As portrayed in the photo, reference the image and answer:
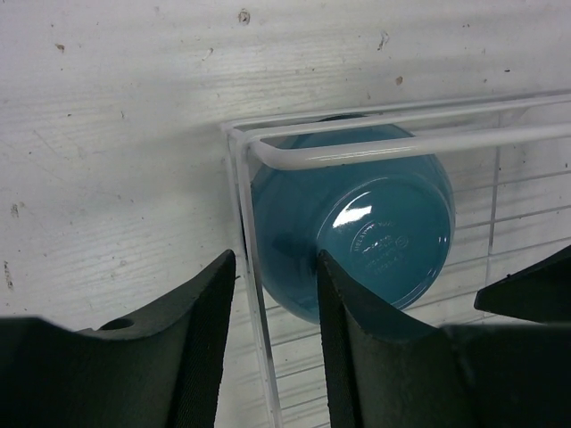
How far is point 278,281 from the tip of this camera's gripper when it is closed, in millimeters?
16

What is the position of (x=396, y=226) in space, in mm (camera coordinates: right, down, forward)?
(47, 4, 156)

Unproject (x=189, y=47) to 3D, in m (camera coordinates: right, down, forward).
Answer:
(-0.057, -0.096, 0.195)

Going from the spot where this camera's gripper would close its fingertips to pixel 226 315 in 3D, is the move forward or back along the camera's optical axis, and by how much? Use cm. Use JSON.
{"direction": "back", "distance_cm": 2.2}

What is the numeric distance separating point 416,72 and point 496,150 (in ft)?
0.313

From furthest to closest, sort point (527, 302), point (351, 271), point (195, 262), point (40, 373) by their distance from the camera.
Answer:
point (195, 262), point (527, 302), point (351, 271), point (40, 373)

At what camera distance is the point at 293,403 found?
0.952 feet

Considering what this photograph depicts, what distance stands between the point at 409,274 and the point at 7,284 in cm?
23.0

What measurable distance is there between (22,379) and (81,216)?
196 mm

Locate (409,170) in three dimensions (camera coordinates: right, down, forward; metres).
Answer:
(0.052, -0.020, 0.152)

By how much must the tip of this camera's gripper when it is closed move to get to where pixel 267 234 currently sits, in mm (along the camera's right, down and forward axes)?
(-3, -17, 10)

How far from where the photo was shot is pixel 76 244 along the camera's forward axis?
0.209m

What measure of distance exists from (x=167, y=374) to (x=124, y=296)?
7.14 inches

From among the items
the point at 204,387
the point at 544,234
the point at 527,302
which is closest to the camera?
the point at 204,387

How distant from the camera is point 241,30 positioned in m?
0.200

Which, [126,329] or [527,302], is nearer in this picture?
[126,329]

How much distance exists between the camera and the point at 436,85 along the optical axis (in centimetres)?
24.1

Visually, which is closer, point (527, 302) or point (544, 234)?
point (527, 302)

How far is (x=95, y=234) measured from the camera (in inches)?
8.30

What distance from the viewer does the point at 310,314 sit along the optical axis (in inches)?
6.83

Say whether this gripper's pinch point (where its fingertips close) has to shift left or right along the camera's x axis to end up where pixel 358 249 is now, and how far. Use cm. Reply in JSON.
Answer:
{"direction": "right", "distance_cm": 3.8}

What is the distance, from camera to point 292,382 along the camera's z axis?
28.3 centimetres

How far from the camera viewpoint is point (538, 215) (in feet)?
0.988

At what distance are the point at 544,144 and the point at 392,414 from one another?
311mm

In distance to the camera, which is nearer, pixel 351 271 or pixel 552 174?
pixel 351 271

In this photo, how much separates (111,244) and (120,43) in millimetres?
117

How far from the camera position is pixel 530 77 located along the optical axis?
0.849 ft
